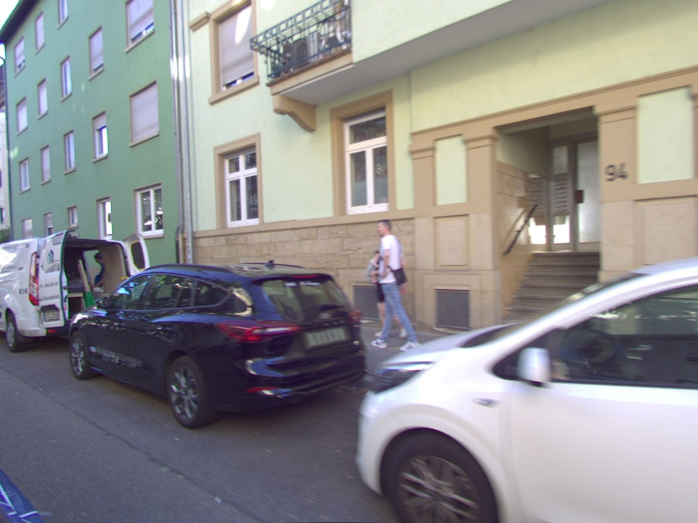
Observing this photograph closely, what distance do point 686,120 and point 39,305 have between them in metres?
9.53

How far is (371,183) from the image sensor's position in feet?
26.7

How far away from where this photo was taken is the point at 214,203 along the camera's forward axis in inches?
434

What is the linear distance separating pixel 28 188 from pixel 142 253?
18.6 m

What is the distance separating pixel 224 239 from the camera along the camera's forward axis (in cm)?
1076

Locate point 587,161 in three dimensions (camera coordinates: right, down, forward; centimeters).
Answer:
(456, -186, 842)

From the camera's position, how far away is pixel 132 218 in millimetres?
14094

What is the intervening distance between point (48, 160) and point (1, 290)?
14816 mm

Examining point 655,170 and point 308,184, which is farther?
point 308,184

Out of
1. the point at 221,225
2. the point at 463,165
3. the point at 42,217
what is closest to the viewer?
the point at 463,165

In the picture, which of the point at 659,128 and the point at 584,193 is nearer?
the point at 659,128

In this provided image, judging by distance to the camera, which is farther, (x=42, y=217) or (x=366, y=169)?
(x=42, y=217)

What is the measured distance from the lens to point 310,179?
29.1ft

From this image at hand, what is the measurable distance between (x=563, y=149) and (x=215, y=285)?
767 centimetres

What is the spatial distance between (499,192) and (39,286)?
7411 millimetres

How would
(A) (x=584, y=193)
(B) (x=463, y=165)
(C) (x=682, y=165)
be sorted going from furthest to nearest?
(A) (x=584, y=193)
(B) (x=463, y=165)
(C) (x=682, y=165)

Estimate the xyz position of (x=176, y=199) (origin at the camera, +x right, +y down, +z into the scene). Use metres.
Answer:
(-4.92, -1.71, 12.26)

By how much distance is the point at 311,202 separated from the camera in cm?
887

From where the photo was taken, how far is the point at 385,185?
8329mm

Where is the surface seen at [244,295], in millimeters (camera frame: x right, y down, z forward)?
(-875, 276, 3611)

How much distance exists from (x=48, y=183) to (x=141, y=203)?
28.4 feet

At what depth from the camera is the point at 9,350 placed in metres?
7.42

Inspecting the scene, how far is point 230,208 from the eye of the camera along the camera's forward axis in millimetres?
11033
